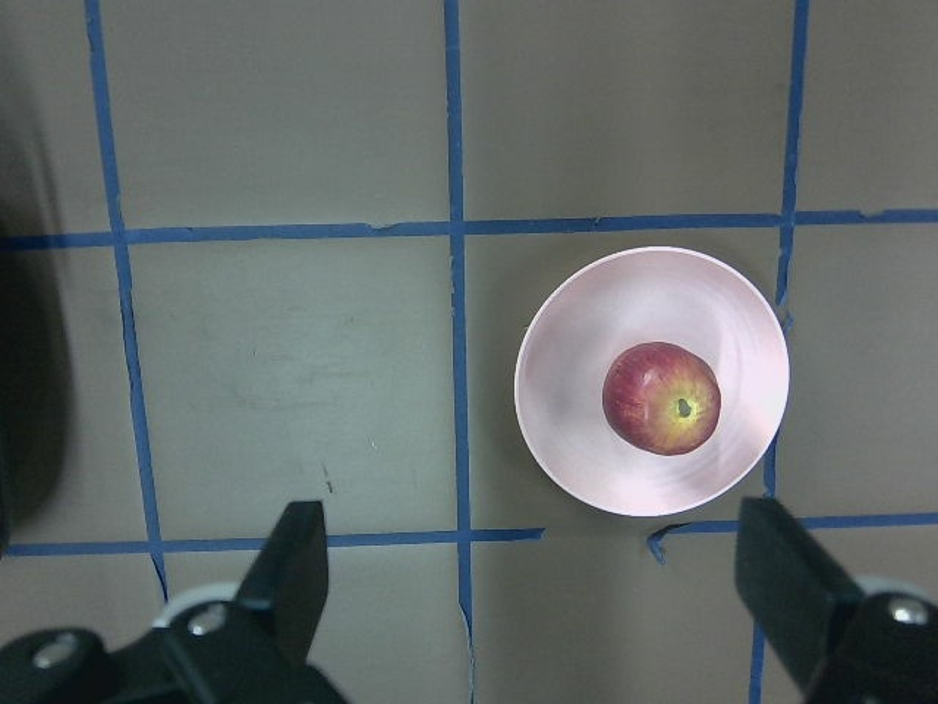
What's the distance from the claw tips to the apple near <660, 401>? (Unit: centimetres)

29.7 cm

